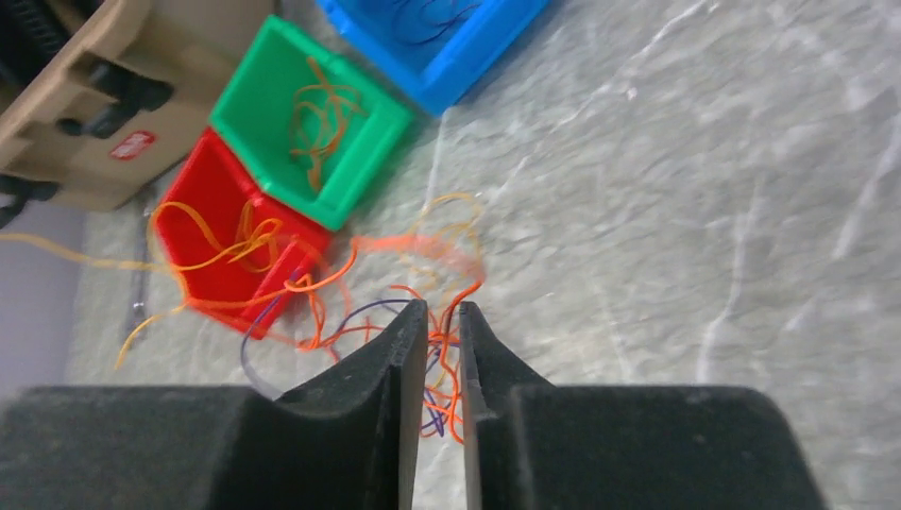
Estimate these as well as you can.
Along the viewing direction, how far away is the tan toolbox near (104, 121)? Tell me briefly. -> Depth: 41.2cm.
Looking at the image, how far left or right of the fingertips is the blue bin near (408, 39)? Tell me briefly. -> Probably 4.3cm left.
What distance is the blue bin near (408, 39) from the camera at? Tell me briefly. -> Close to 43.0cm.
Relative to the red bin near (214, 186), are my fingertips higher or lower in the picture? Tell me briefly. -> In the picture, the fingertips appear lower than the red bin near (214, 186).
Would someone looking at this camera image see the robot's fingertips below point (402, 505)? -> No.
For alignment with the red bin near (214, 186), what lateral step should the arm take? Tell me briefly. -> 25.3cm left, more or less.
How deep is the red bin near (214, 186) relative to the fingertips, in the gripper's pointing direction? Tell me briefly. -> About 28.2cm.
